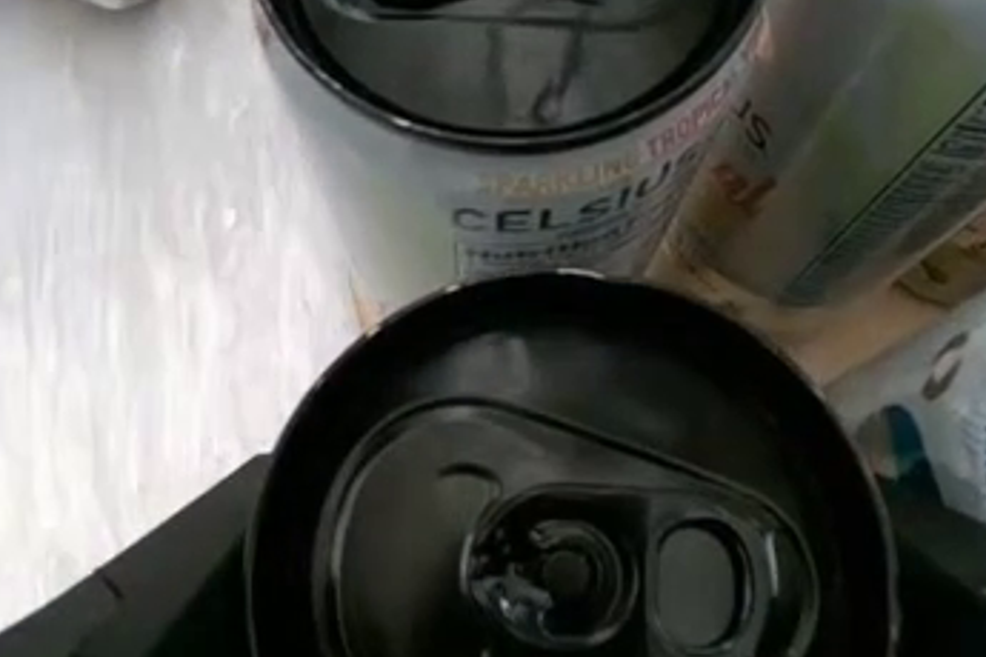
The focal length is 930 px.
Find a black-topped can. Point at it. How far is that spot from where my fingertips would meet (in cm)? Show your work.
Where the fingertips would meet: pixel (542, 512), depth ~ 10.9 cm
Black-topped can: pixel (575, 567), depth ~ 7.7 cm
Ahead = object depth - fingertip depth = 7.7 - 10.9 = -3.2 cm
Right of the fingertips ~ 0.0 cm
Down from the fingertips ~ -0.1 cm
Distance = sqrt(ahead**2 + right**2 + down**2) = sqrt((-3.2)**2 + 0.0**2 + (-0.1)**2) = 3.2 cm
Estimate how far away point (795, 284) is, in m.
0.199
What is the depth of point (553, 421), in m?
0.082
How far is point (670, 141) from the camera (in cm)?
9.7
